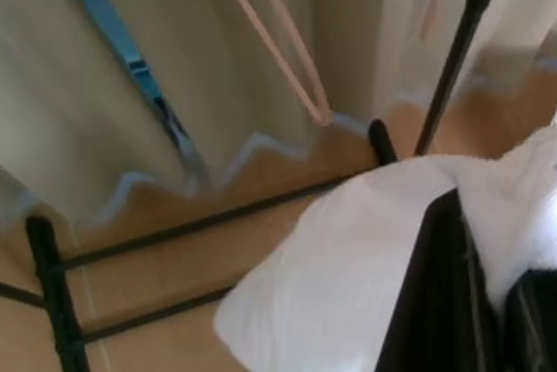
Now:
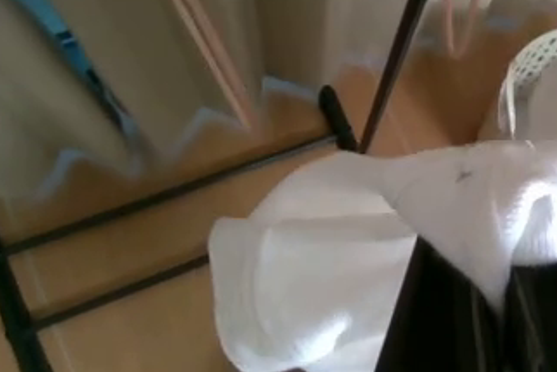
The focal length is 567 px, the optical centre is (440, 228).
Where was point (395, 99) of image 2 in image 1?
[443, 134]
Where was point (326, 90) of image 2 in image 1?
[376, 124]
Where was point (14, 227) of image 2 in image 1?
[74, 244]
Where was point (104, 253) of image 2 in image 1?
[154, 272]
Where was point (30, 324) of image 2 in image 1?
[79, 337]
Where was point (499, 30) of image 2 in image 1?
[549, 70]
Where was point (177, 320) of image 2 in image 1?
[217, 343]
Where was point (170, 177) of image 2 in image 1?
[222, 202]
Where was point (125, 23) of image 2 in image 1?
[189, 50]
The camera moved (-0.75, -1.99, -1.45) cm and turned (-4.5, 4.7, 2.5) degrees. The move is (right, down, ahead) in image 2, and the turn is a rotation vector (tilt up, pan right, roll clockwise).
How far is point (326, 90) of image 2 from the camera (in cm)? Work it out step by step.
Match in image 1: (376, 124)
Lens distortion: small
Without the rotation = (376, 124) rotated by (4.5, -4.7, -2.5) degrees = (321, 80)
Disparity in y = 80 − 90 = -10 px
Pixels from centre = 80 − 228 = -148 px
Depth = (focal length × move down − pixels from centre × move ahead) / disparity = (567 × (-1.99) − (-148) × (-1.45)) / (-10) = (-1128.33 − 214.6) / (-10) = -1342.93 / (-10) = 134.3 cm
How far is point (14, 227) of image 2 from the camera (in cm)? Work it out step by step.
Match in image 1: (74, 244)
Lens distortion: small
Without the rotation = (74, 244) rotated by (4.5, -4.7, -2.5) degrees = (5, 217)
Disparity in y = 217 − 227 = -10 px
Pixels from centre = 217 − 228 = -11 px
Depth = (focal length × move down − pixels from centre × move ahead) / disparity = (567 × (-1.99) − (-11) × (-1.45)) / (-10) = (-1128.33 − 15.95) / (-10) = -1144.28 / (-10) = 114.4 cm
